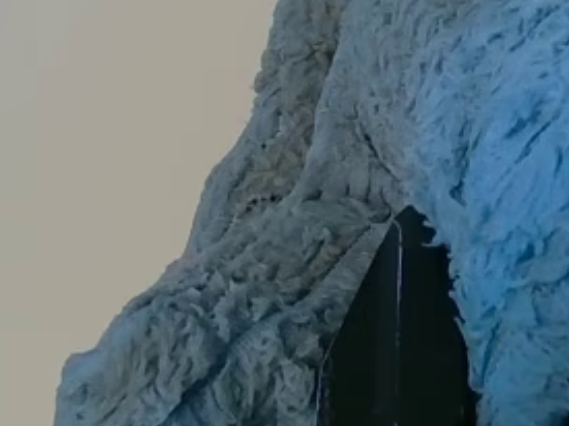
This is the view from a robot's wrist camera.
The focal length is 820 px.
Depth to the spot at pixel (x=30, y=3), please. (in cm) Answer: about 23 centimetres
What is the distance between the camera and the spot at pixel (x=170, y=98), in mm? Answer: about 194 millimetres
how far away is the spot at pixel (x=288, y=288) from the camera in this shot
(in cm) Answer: about 11 centimetres
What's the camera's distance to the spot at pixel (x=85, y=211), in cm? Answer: about 19 centimetres
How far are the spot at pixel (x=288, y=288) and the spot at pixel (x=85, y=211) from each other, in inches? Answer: about 3 inches
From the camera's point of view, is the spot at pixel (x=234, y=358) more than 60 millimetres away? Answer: yes
